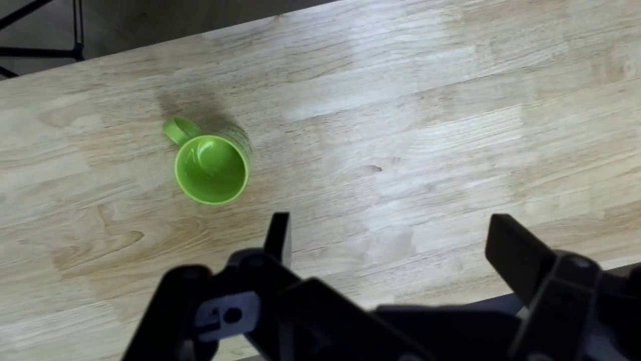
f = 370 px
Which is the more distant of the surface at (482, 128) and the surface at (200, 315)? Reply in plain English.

The surface at (482, 128) is further.

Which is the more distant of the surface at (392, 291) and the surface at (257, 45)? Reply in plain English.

The surface at (392, 291) is further.

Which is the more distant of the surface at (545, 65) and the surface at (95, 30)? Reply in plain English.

The surface at (95, 30) is further.

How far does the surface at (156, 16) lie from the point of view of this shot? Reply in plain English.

Estimated at 109.3 cm.

